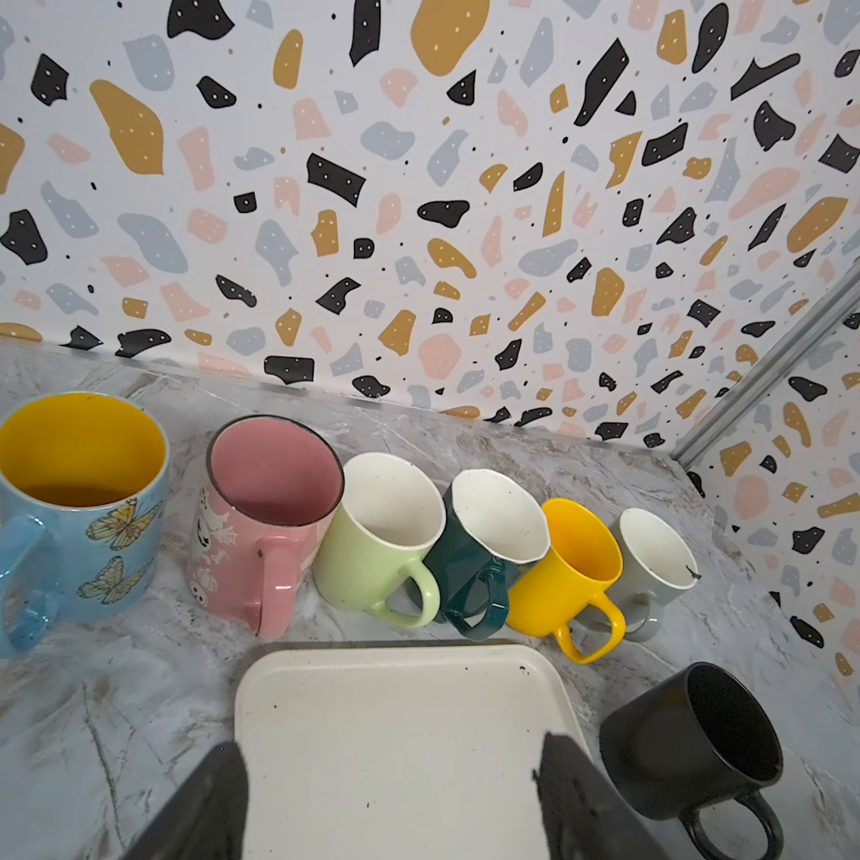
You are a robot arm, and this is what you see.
- Printed on a clear overhead transparency and flipped over, which side of the red mug at (272, 469) would the blue butterfly mug at (79, 447) show up on, right or left?
- right
- In a horizontally mirrored copy of this shot, the black mug at (688, 743) sits on which side of the blue butterfly mug at (79, 447), right or left?
- left
- Treating the picture as a map oriented with north at the top, which is further south: the blue butterfly mug at (79, 447) or the yellow mug at (566, 584)?
- the yellow mug
- If the red mug at (272, 469) slid into the black mug at (688, 743), which way would the black mug at (688, 743) get knocked from the camera's view, right or left?
- right
